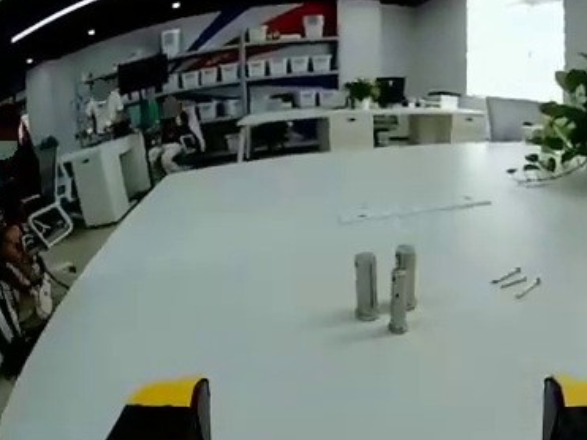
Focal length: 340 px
The point at 109,103 is at a depth of 375 centimetres.
Relative to the camera, the point at 193,65 sits at a depth of 493 centimetres.
The point at 200,154 sits 454 centimetres from the camera.
The point at 125,348 sits 30 centimetres from the camera.
